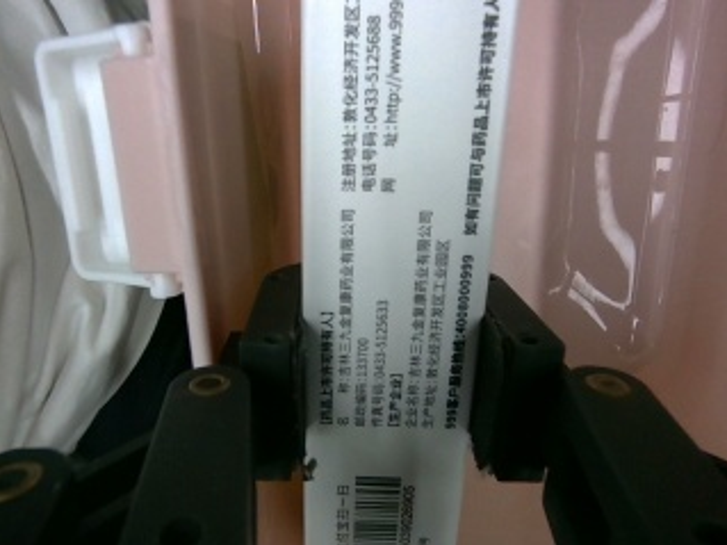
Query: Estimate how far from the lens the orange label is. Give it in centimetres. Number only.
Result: orange label not found
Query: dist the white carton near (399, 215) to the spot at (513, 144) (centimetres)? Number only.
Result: 13.4
